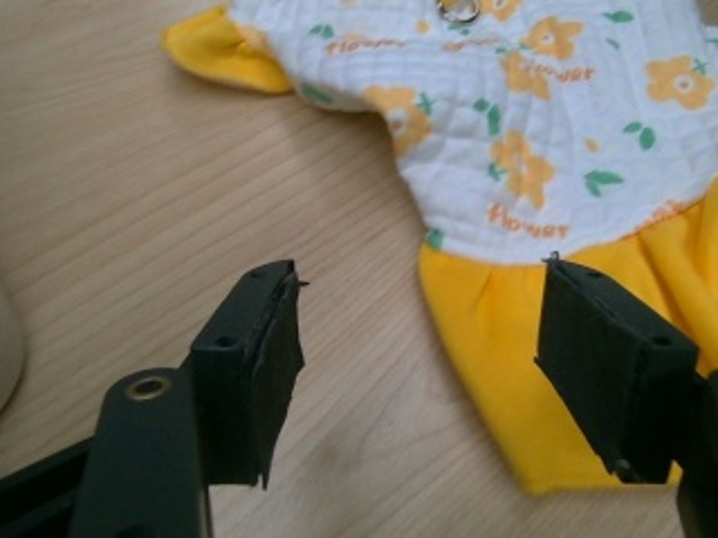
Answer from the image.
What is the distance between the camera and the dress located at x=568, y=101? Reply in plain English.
The camera sees the dress located at x=568, y=101 at a depth of 20.2 cm.

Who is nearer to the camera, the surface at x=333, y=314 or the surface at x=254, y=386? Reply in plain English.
In this photo, of the surface at x=333, y=314 and the surface at x=254, y=386, the one closer to the camera is the surface at x=254, y=386.

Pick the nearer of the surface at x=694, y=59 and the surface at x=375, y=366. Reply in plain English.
Checking the surface at x=694, y=59 against the surface at x=375, y=366, the one with less depth is the surface at x=375, y=366.

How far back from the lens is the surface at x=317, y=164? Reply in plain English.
From the lens, the surface at x=317, y=164 is about 20.2 cm away.

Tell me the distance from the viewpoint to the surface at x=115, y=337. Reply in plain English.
Along the camera's viewing axis, the surface at x=115, y=337 is 16.3 cm out.

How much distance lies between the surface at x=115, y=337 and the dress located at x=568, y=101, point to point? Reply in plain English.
A straight line from the surface at x=115, y=337 to the dress located at x=568, y=101 would be 19.7 cm long.

